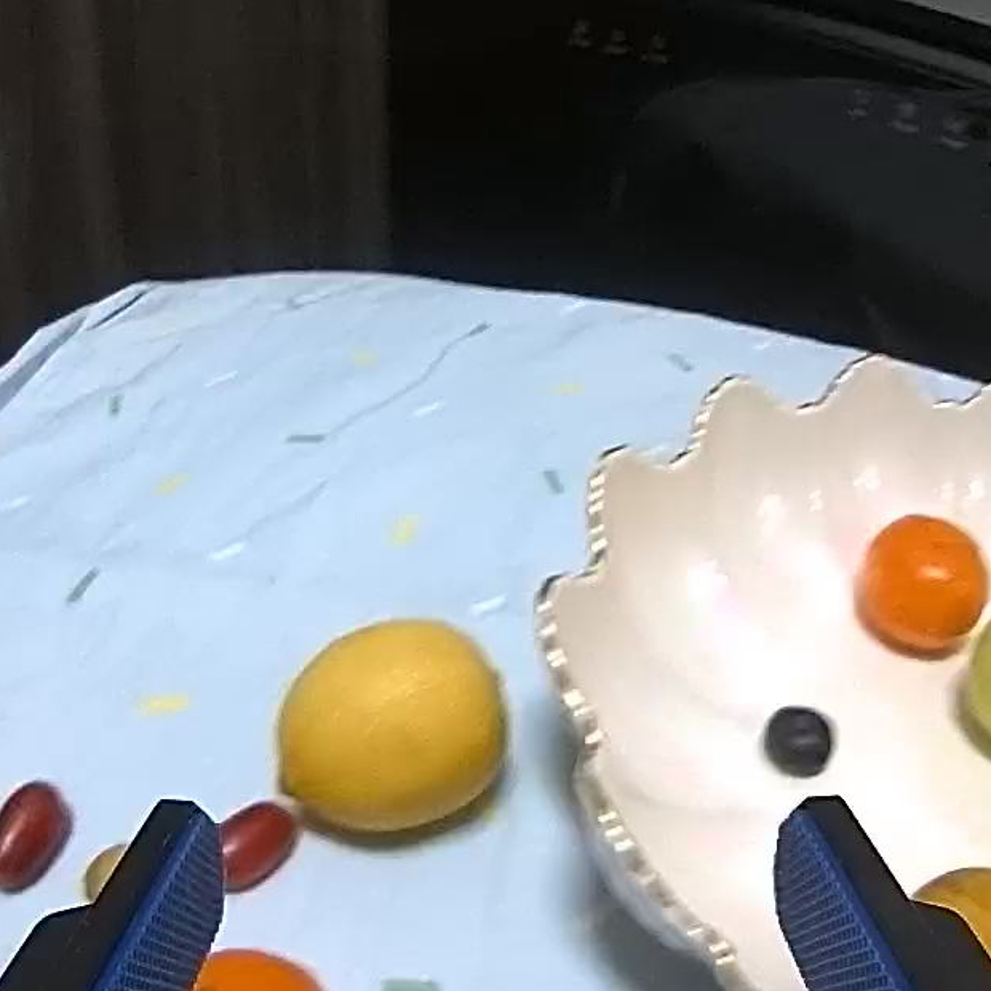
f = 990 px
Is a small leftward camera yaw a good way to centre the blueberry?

no

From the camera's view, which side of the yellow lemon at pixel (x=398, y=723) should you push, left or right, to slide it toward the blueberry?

left

